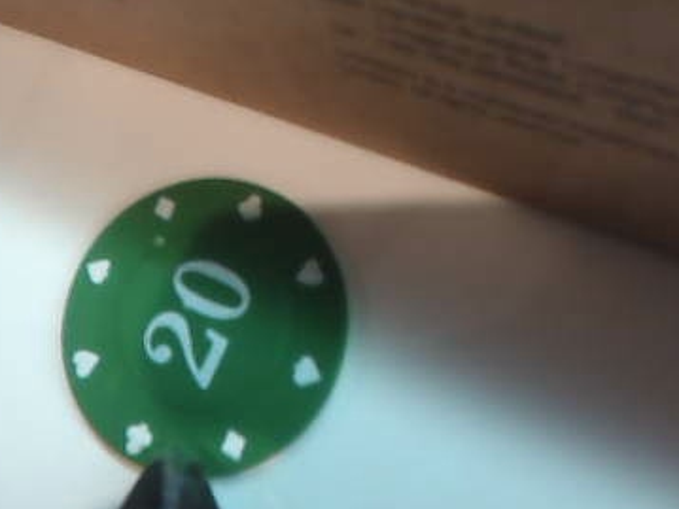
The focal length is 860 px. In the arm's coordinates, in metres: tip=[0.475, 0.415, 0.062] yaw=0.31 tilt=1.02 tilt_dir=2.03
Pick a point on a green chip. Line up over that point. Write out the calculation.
Green chip: at (203, 324)
Spot straight below the gripper: (205, 473)
Error right in the picture: about -0.001 m
Error up in the picture: about 0.018 m
Picture right, in the arm's axes = (cos(yaw), sin(yaw)) = (cos(0.31), sin(0.31)) = (0.952, 0.305)
Picture up, in the arm's axes = (-sin(yaw), cos(yaw)) = (-0.305, 0.952)
Move = error right * picture right + error up * picture up = -0.001 * (0.952, 0.305) + 0.018 * (-0.305, 0.952) = (-0.006, 0.017) m
Target = tip + move = (0.475, 0.415) + (-0.006, 0.017) = (0.469, 0.432) m
Length of the move = sqrt((-0.006)^2 + 0.017^2) = 0.018 m
Lined up already (within 0.02 m)? 0.018 < 0.02, so yes
